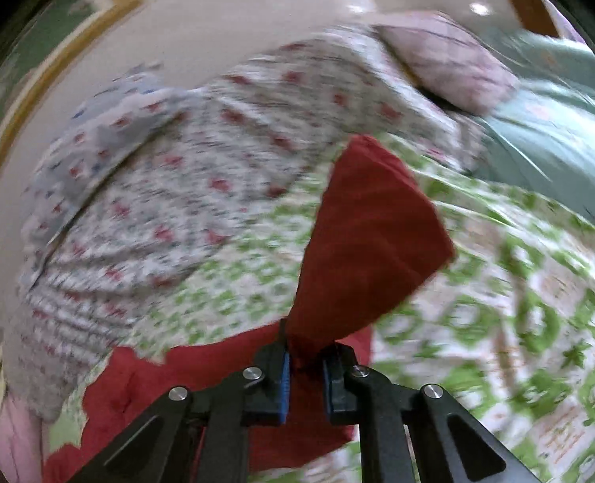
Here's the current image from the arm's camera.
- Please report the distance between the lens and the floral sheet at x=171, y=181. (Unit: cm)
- 40.7 cm
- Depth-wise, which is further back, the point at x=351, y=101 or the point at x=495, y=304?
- The point at x=351, y=101
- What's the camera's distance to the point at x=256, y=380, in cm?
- 7.1 cm
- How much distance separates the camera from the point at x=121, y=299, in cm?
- 39.8 cm
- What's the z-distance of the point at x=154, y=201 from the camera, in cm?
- 40.2 cm
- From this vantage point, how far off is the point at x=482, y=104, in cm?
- 37.4 cm
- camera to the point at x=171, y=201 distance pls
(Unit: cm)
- 41.1 cm
